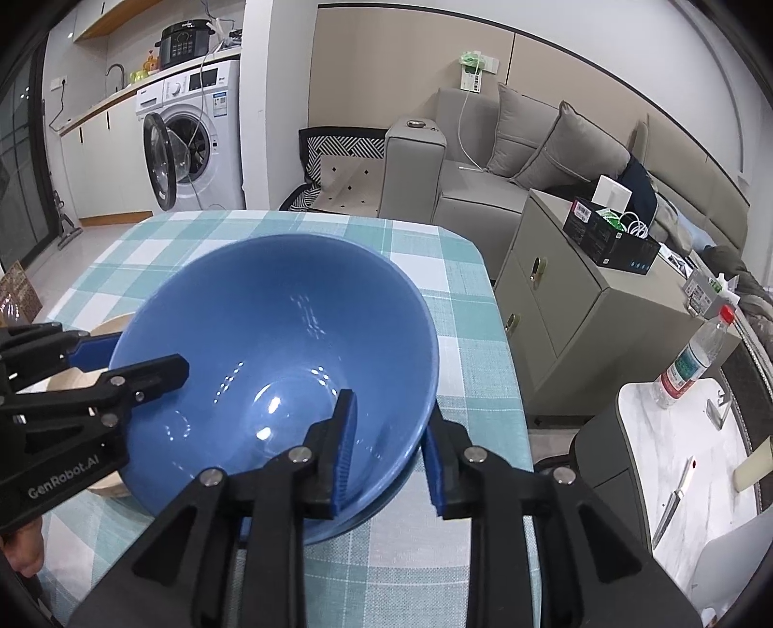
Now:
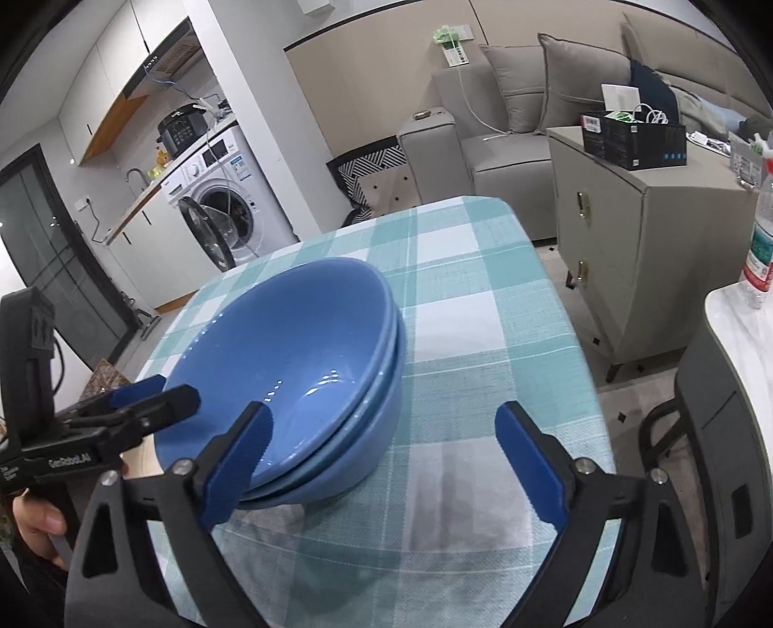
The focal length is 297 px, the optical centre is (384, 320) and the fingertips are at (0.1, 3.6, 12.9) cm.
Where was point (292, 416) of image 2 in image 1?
[255, 408]
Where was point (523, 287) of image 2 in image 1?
[486, 343]
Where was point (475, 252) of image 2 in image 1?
[445, 293]
